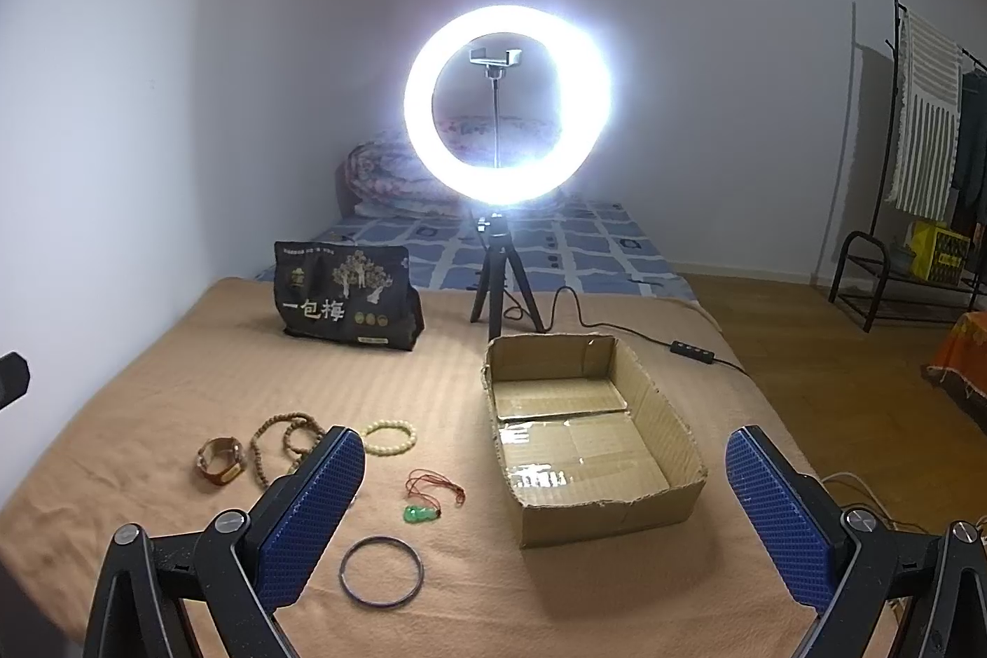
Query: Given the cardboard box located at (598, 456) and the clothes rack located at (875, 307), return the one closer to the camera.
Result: the cardboard box
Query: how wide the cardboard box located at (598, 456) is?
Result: 18.8 cm
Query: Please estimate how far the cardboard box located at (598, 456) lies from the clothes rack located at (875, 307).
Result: 167.9 cm
